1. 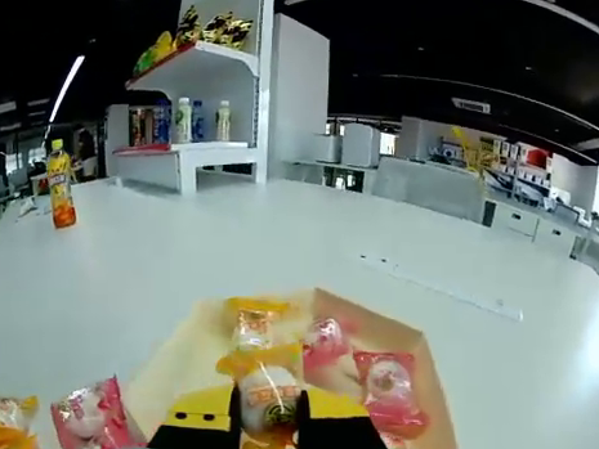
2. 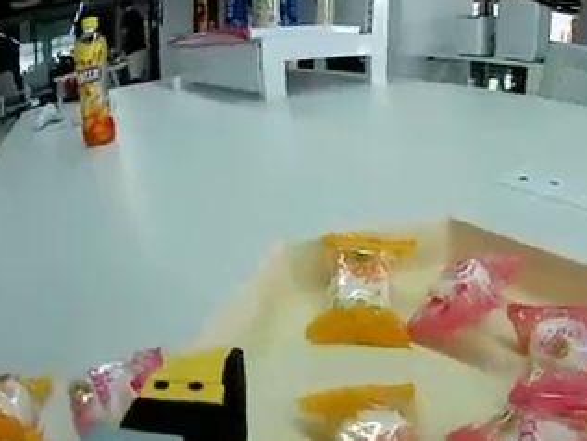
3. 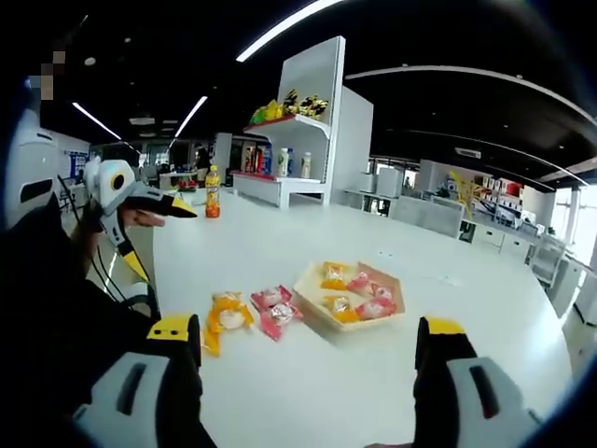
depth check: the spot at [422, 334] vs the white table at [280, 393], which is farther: the white table at [280, 393]
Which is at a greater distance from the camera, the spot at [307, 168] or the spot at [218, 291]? the spot at [307, 168]
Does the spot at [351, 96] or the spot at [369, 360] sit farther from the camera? the spot at [351, 96]
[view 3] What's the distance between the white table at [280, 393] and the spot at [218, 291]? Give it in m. 0.224 m
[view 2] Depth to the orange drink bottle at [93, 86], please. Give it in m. 0.589 m
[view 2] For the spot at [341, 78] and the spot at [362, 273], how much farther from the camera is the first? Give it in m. 0.968 m
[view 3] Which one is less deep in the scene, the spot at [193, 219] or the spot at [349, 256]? the spot at [349, 256]
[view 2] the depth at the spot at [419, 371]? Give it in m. 0.166 m
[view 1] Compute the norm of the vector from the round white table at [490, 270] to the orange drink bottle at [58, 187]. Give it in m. 0.928 m
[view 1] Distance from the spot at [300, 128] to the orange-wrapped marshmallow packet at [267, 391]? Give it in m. 3.112 m
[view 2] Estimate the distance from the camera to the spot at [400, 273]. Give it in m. 0.205 m
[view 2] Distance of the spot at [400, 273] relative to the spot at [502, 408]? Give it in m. 0.092 m
